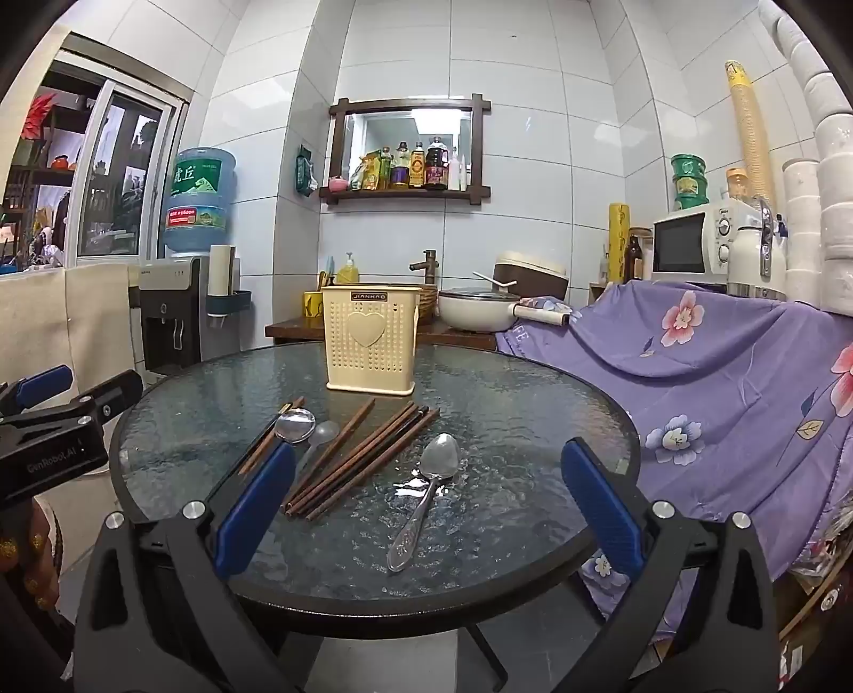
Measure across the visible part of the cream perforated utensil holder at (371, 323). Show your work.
True span ≈ 13.5 cm
Opposite edges: (325, 337), (414, 341)
Span in the image = √((414 − 325)² + (341 − 337)²) = 89 px
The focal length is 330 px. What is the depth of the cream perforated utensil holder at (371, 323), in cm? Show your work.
Depth = focal length × true span / span in the image = 330 × 13.5 / 89 = 50.1 cm
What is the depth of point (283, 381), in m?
0.514
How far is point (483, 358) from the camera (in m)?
0.744
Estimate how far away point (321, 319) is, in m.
1.280
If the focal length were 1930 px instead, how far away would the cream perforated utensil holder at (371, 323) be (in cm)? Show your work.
Depth = focal length × true span / span in the image = 1930 × 13.5 / 89 = 292.8 cm
